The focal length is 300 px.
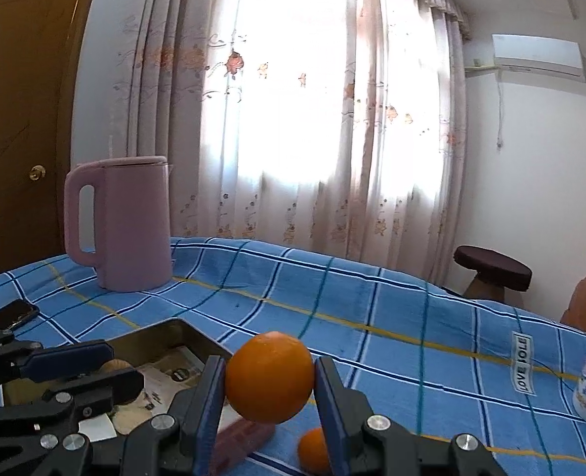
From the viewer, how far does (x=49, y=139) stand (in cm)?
78.4

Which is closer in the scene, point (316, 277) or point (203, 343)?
point (203, 343)

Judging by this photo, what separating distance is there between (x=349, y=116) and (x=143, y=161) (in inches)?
45.75

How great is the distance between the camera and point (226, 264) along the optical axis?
0.50 metres

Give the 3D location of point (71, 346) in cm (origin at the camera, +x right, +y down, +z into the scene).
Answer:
(-12.0, 5.5, 12.5)

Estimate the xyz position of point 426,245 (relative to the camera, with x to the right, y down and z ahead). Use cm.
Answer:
(95.5, 3.0, 202.5)

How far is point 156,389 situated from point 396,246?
1836mm

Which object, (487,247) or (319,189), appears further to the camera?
(487,247)

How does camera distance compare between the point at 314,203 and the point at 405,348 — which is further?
the point at 314,203

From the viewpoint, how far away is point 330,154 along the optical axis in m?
1.42

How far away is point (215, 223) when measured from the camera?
45.72 inches

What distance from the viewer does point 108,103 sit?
0.81m

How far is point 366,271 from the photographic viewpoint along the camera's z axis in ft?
1.45

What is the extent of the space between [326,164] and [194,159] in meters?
0.65

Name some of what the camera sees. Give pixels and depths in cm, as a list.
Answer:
- tin (185, 335): 28.7 cm

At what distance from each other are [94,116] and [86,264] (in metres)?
0.73

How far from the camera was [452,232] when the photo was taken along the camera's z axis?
221.8 cm

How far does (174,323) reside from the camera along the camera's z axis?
28.3 cm
